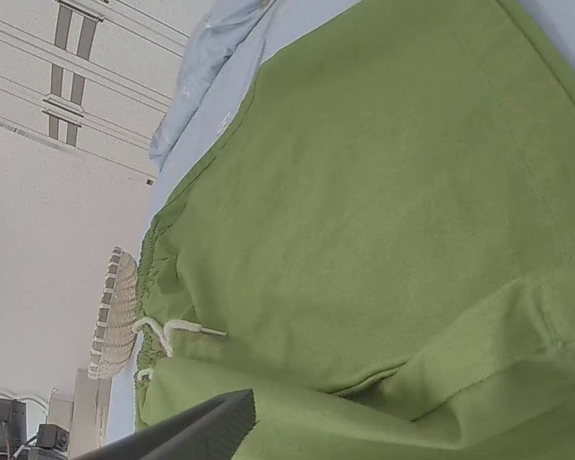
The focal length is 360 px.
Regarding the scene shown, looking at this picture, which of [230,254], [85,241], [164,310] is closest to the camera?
[230,254]

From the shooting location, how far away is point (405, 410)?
0.339 ft

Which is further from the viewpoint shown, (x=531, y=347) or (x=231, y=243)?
(x=231, y=243)

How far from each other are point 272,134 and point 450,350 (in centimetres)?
23.0

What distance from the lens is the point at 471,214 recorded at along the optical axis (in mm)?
98

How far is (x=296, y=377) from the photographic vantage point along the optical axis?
16.2 centimetres

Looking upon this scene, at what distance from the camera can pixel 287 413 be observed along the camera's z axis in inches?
5.04

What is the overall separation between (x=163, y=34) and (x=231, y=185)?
4.487 feet

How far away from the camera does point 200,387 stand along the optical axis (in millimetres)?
199

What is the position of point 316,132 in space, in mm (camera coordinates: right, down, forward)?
(16, -59, 214)

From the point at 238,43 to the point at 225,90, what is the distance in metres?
0.185

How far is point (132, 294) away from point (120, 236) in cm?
250.6

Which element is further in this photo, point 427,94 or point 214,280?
point 214,280

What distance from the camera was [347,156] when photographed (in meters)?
0.176

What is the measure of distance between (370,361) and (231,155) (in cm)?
28.2

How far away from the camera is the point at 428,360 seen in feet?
0.312

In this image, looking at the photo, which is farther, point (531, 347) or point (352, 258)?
point (352, 258)

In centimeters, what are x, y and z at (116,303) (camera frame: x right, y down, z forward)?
(-31.4, 12.9, 65.3)

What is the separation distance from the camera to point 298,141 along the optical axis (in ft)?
0.777

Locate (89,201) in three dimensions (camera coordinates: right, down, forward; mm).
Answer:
(-1509, -202, 2697)

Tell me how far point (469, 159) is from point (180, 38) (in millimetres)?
1562

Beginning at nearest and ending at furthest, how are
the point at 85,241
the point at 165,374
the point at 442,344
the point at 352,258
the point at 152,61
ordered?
the point at 442,344
the point at 352,258
the point at 165,374
the point at 152,61
the point at 85,241

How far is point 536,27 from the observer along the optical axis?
0.299 feet
